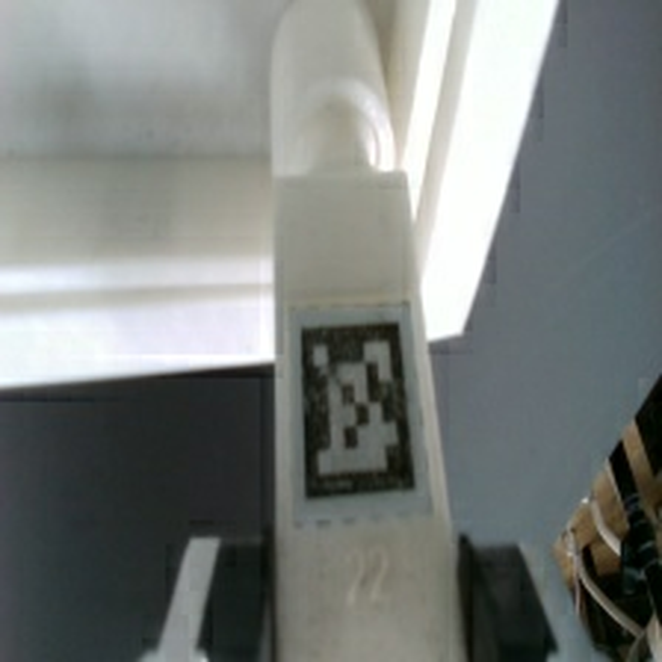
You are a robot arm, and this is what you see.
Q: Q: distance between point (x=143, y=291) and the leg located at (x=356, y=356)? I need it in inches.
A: 3 in
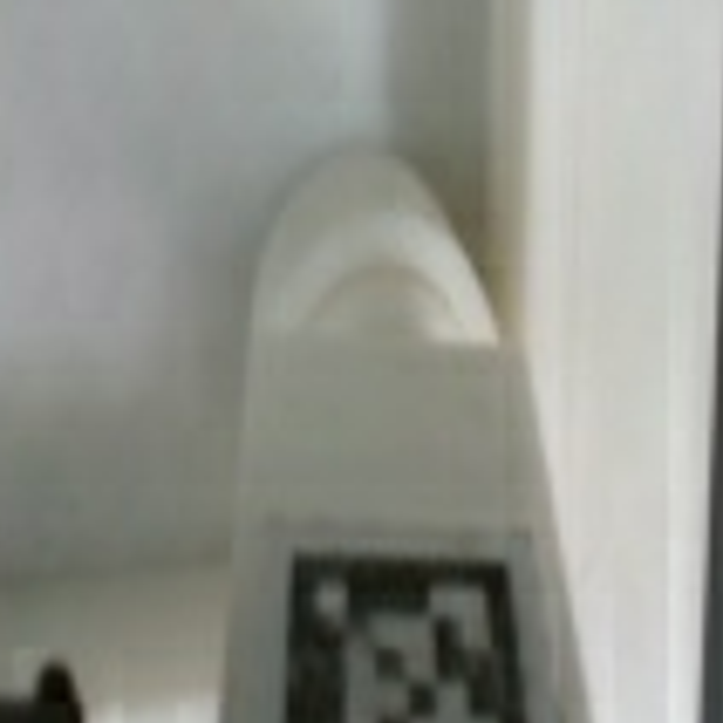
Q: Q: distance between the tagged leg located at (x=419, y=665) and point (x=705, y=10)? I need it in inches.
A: 3 in
